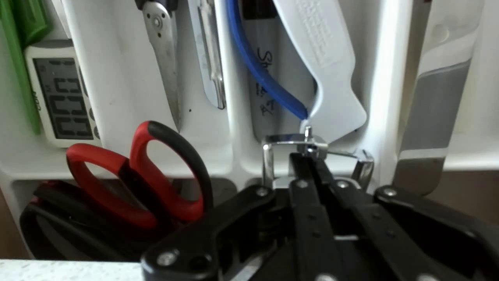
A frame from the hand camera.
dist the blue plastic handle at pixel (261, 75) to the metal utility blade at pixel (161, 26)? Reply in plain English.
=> My estimate is 77 mm.
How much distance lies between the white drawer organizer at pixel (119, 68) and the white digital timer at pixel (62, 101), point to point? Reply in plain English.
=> approx 59 mm
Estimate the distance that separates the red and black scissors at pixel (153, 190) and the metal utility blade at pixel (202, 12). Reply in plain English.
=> 122 mm or so.
